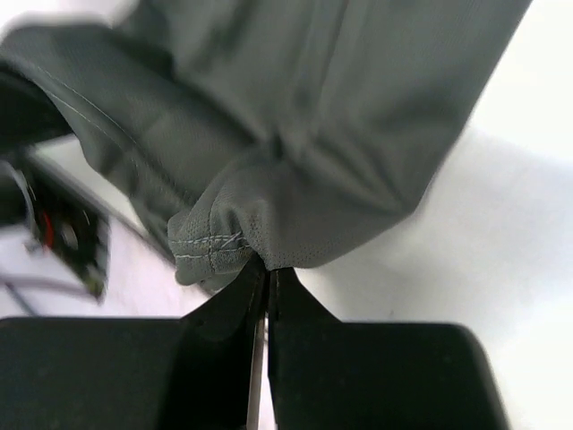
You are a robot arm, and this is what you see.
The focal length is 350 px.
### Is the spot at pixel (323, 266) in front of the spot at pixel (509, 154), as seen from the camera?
no

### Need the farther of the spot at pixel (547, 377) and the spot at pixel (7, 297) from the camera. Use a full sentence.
Between the spot at pixel (547, 377) and the spot at pixel (7, 297), the one lying at greater depth is the spot at pixel (7, 297).

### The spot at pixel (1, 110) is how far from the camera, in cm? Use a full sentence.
The depth of the spot at pixel (1, 110) is 13.9 cm.

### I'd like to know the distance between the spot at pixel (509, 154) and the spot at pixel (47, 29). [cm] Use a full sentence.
The vector from the spot at pixel (509, 154) to the spot at pixel (47, 29) has a length of 20.5 cm.

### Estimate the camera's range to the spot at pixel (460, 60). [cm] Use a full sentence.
The photo places the spot at pixel (460, 60) at a depth of 14.1 cm.

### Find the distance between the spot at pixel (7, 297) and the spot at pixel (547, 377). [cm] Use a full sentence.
The Euclidean distance from the spot at pixel (7, 297) to the spot at pixel (547, 377) measures 63.0 cm.

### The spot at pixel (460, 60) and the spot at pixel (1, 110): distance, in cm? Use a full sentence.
The spot at pixel (460, 60) and the spot at pixel (1, 110) are 18.6 cm apart.

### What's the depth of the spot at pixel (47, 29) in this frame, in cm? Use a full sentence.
The depth of the spot at pixel (47, 29) is 15.2 cm.

